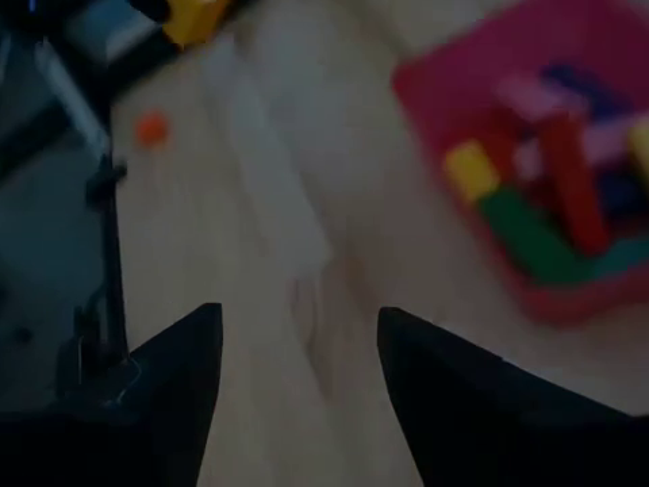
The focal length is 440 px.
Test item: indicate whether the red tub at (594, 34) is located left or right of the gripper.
Right
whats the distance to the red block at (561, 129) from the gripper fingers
20 cm
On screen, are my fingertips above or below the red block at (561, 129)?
Below
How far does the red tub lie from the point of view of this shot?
27 cm
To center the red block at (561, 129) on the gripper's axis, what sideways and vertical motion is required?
14 cm right and 3 cm up
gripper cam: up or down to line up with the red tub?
Up
